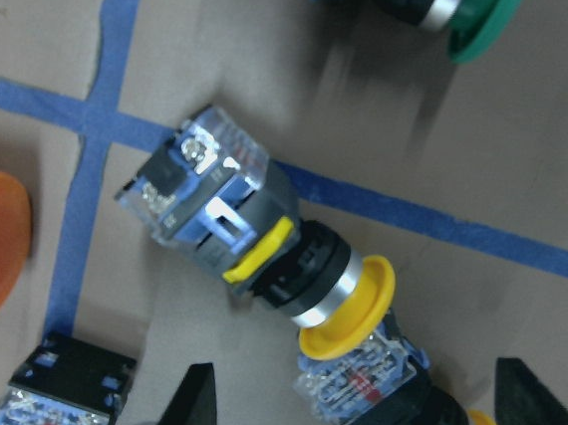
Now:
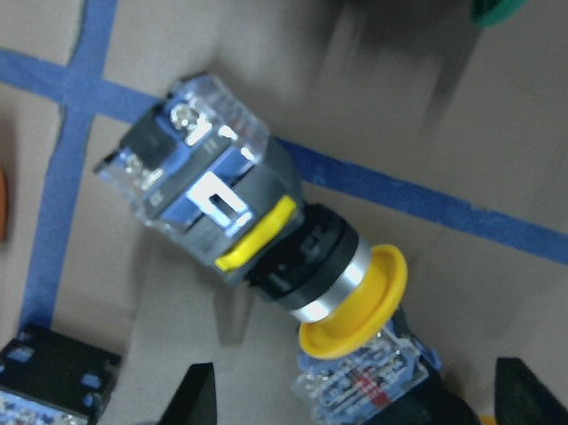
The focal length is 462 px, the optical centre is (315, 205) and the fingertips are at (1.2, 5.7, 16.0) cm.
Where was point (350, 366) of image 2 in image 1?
[345, 366]
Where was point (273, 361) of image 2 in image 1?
[276, 362]
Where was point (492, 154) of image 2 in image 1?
[472, 172]
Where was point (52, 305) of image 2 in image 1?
[73, 314]
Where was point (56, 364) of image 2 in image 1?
[78, 368]
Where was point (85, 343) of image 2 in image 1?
[103, 349]
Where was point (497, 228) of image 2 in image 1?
[479, 238]
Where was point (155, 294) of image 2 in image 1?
[168, 302]
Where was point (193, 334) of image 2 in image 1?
[203, 339]
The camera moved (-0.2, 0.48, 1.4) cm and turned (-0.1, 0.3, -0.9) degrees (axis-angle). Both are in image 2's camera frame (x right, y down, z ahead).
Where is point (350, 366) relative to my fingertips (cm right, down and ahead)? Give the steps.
Match in image 1: (345, 366)
Lens distortion: small
Corrected for the turn = (345, 366) rotated by (0.1, -0.3, 0.9) degrees = (340, 365)
Shift in x = 340 - 350 = -10 px
Pixels from centre = 340 - 315 = 25 px
Depth = (focal length * move right - pixels from centre * move ahead) / shift = (462 * (-0.2) - 25 * 1.4) / (-10) = (-92.4 - 35) / (-10) = -127.4 / (-10) = 12.7 cm
Right of the camera = (x - centre x) * depth / focal length = (350 - 315) * 12.7 / 462 = 1.0 cm
Down from the camera = (y - centre y) * depth / focal length = (366 - 205) * 12.7 / 462 = 4.4 cm
Offset = (right, down, depth) - fingertips = (1.0, 4.4, 12.7) - (1.2, 5.7, 16.0) = (-0.2, -1.3, -3.3) cm
Is that point where the fingertips would close? maybe
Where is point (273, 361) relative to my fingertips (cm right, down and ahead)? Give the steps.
Match in image 1: (276, 362)
Lens distortion: small
Corrected for the turn = (276, 362) rotated by (0.1, -0.3, 0.9) degrees = (271, 361)
Shift in x = 271 - 273 = -2 px, too small to triangulate
Depth by eye ≈ 16.2 cm
Right of the camera = (x - centre x) * depth / focal length = (273 - 315) * 16.2 / 462 = -1.5 cm
Down from the camera = (y - centre y) * depth / focal length = (361 - 205) * 16.2 / 462 = 5.5 cm
Offset = (right, down, depth) - fingertips = (-1.5, 5.5, 16.2) - (1.2, 5.7, 16.0) = (-2.7, -0.2, 0.2) cm
Is that point where the fingertips would close? maybe
